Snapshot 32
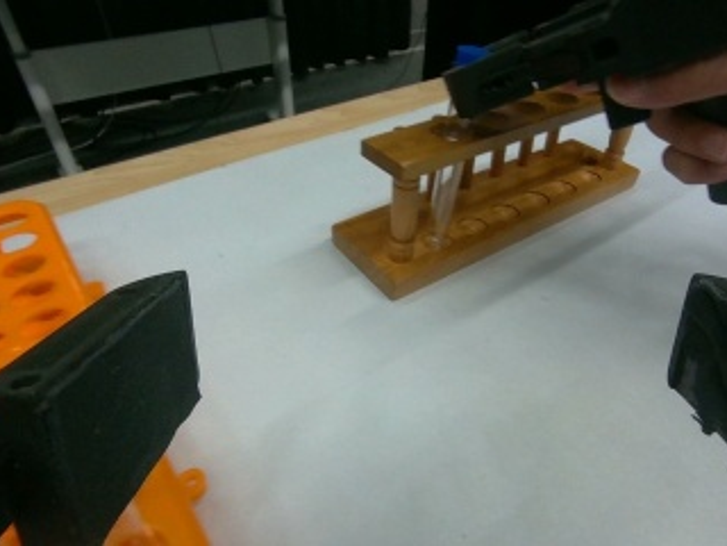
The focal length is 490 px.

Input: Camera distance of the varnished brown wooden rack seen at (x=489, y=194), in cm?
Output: 34.5 cm
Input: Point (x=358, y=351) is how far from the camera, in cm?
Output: 25.4 cm
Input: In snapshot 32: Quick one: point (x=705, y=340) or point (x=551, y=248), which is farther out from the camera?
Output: point (x=551, y=248)
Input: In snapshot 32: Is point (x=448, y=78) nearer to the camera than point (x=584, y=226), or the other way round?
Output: point (x=448, y=78)
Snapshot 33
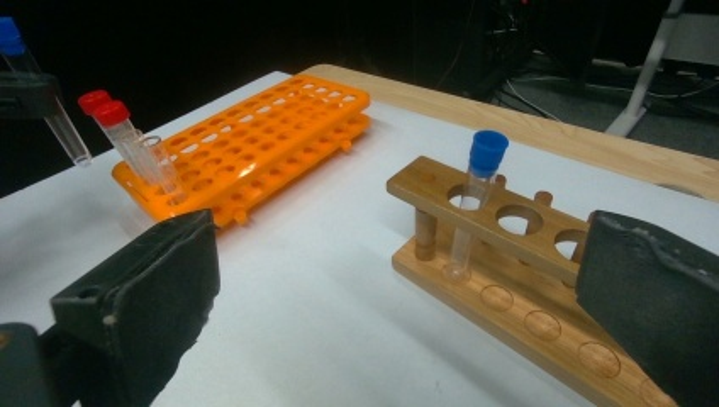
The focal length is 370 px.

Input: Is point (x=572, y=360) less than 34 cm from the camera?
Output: yes
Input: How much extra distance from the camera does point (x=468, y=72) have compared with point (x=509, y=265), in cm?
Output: 130.2 cm
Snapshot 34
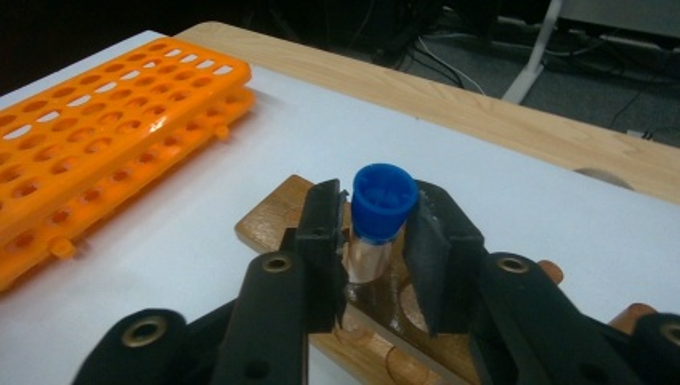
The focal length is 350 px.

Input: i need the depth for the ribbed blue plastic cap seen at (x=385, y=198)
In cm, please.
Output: 8.0 cm
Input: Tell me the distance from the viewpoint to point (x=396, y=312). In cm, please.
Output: 10.6 cm
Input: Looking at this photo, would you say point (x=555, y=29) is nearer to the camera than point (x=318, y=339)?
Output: no
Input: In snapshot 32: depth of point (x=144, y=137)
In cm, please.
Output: 186.4 cm
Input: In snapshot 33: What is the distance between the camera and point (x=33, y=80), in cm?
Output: 25.3 cm
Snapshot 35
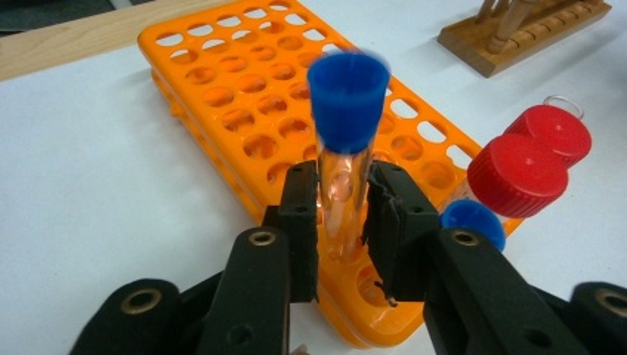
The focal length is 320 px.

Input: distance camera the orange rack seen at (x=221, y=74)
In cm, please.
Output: 19.9 cm
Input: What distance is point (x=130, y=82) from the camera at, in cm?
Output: 25.6 cm
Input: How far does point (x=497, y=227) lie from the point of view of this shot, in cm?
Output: 7.3 cm
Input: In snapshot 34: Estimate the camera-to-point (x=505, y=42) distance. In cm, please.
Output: 170.8 cm
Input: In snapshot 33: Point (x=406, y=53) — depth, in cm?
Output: 149.8 cm
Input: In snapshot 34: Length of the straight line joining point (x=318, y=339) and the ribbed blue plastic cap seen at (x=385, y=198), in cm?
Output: 11.9 cm
